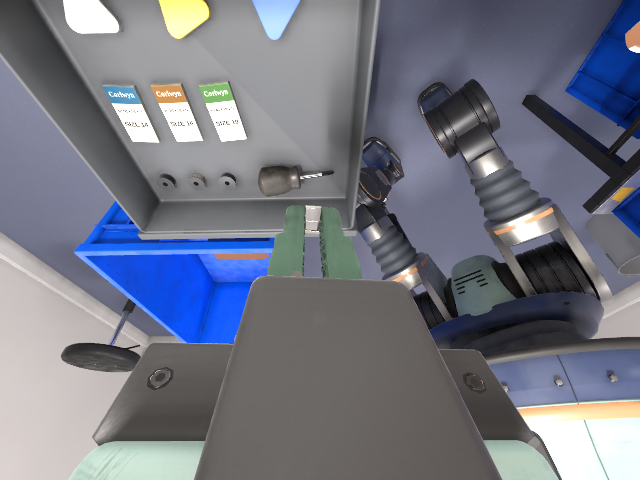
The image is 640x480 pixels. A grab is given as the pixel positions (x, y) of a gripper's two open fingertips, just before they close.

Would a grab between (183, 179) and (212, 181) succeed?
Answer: Yes

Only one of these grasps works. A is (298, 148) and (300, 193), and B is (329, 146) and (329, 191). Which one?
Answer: A

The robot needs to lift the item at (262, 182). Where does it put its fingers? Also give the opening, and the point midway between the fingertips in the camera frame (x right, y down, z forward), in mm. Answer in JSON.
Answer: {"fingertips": [[256, 177], [326, 162]], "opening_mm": 90, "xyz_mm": [-36, -86, 320]}

